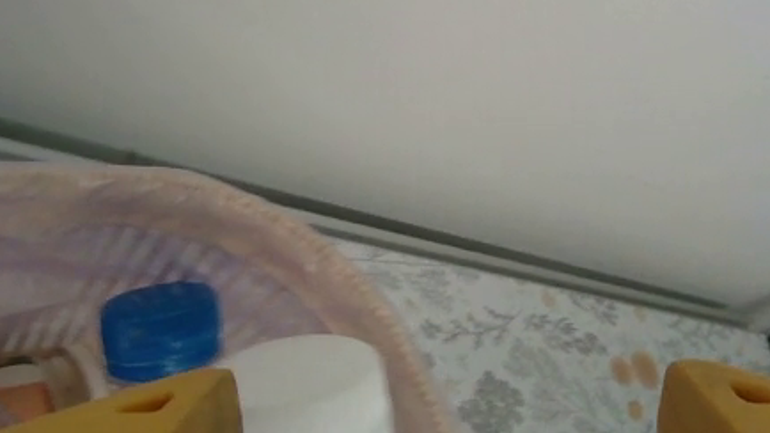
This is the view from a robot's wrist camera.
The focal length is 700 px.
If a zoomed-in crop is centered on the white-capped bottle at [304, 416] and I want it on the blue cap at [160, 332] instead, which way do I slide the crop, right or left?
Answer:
Left.
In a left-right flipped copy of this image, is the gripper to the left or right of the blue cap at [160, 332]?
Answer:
Left.
